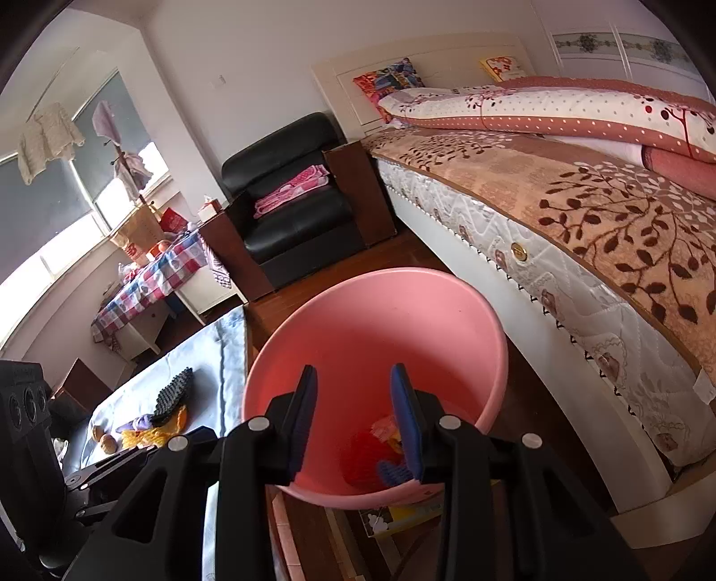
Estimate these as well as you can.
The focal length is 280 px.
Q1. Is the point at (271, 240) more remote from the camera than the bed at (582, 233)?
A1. Yes

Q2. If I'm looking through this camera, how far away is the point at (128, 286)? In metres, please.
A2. 1.31

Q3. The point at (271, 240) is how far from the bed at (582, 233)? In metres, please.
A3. 1.26

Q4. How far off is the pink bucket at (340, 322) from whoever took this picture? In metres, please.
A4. 0.31

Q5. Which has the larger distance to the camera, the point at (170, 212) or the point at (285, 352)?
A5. point at (170, 212)

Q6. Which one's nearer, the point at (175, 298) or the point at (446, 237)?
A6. point at (446, 237)

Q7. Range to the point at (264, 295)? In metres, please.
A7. 1.49

